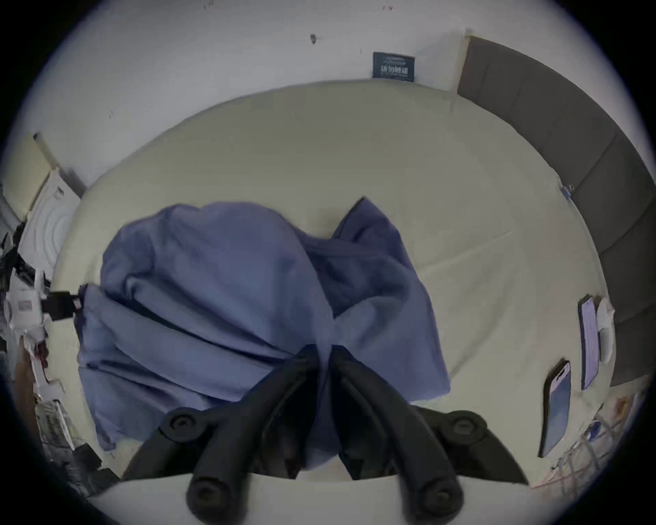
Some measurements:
depth to point (255, 357): 0.15 meters.
closest between point (317, 236) and point (459, 147): Point (317, 236).
point (325, 285) depth: 0.17 meters.
camera range to point (483, 253): 0.18 meters.
distance from camera to point (472, 313): 0.15 meters.
distance from camera to point (470, 133): 0.28 meters.
